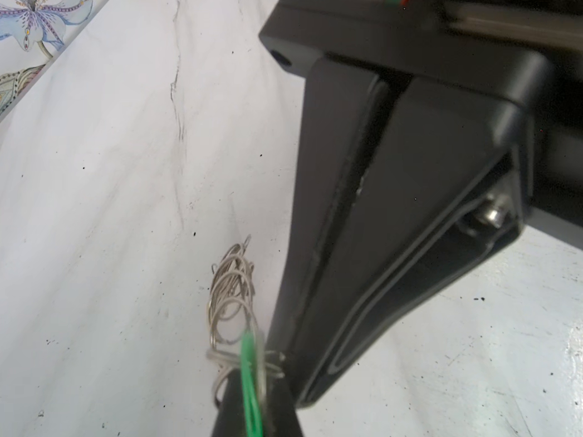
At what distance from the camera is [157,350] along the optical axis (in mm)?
292

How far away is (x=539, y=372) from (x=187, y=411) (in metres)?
0.229

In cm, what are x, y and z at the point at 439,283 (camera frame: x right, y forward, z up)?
(4.1, 11.2, -1.6)

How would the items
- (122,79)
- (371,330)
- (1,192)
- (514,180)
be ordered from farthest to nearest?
1. (122,79)
2. (1,192)
3. (371,330)
4. (514,180)

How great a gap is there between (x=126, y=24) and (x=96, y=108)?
164 millimetres

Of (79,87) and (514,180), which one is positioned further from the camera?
(79,87)

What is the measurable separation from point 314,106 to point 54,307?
325 mm

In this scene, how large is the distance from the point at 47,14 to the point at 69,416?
0.524 m

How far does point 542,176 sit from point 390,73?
53mm

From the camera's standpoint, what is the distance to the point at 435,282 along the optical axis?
0.367 ft

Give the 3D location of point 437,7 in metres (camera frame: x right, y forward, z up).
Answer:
(0.031, 0.080, 0.043)

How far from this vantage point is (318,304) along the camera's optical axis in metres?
0.092

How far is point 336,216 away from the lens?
0.090m

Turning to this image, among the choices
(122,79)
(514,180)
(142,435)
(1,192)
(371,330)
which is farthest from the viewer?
(122,79)

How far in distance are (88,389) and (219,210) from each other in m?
0.165

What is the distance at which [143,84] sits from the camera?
0.444m

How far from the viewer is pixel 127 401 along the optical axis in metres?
0.277

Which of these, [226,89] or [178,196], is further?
[226,89]

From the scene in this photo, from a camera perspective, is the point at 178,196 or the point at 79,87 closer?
the point at 178,196

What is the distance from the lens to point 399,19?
0.082 m

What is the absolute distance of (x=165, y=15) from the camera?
0.513m

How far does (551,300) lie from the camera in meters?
0.280

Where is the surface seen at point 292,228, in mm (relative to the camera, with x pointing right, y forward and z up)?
(0, 95, -2)
